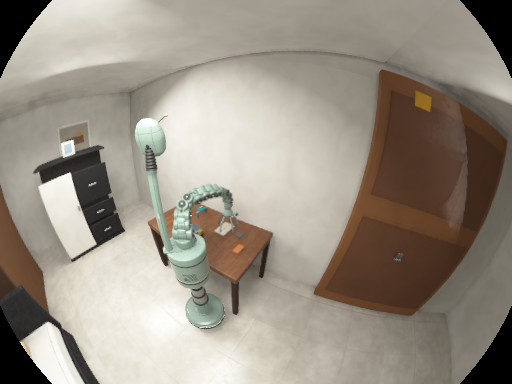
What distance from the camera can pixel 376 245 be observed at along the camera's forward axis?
1345mm

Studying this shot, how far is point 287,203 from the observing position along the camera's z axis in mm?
1826

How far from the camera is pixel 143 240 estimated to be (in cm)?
257.4

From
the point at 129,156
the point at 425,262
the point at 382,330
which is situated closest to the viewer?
the point at 425,262

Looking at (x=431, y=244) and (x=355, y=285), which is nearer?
(x=431, y=244)

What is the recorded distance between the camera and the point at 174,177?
2668 millimetres

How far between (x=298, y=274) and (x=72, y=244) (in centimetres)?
380.5

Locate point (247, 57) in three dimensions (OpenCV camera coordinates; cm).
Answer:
(-9.2, -145.2, 141.7)

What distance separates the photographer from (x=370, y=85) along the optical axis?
101.8cm

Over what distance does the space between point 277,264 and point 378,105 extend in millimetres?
2232

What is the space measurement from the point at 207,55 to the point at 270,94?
89.9cm

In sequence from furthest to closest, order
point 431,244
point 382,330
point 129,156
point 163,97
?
point 129,156, point 163,97, point 382,330, point 431,244

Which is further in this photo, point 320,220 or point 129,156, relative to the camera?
point 129,156

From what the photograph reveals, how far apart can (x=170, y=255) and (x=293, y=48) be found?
1980mm

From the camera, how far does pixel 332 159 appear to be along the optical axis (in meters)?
1.439

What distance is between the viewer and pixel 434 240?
97.6 cm

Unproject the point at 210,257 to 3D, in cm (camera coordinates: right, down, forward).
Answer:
(-43.1, 62.0, 147.8)

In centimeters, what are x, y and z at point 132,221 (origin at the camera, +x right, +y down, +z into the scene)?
(-272.9, 65.2, 299.7)

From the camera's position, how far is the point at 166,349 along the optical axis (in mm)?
1066

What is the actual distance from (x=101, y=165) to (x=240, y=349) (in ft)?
10.823

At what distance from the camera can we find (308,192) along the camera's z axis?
166.7 centimetres

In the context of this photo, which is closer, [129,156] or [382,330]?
[382,330]

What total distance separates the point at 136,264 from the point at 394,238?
3.457 meters
